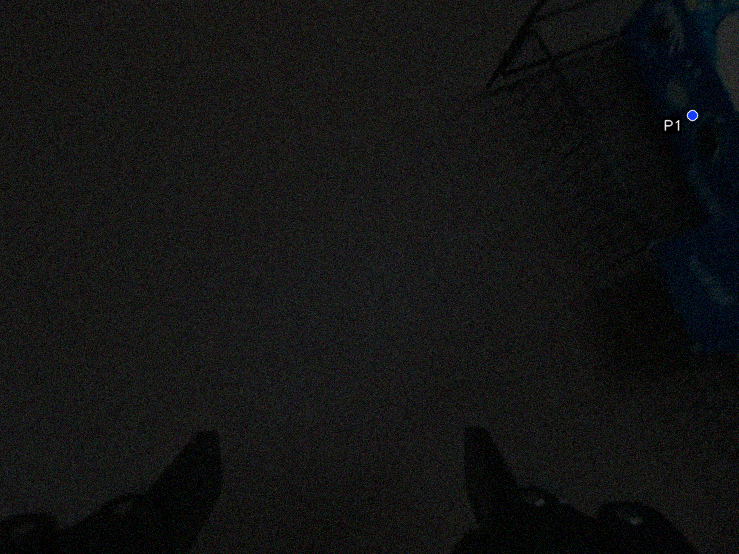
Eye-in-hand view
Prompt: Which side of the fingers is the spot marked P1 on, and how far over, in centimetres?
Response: right by 22.8

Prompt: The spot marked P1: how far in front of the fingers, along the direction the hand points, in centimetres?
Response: 16.8

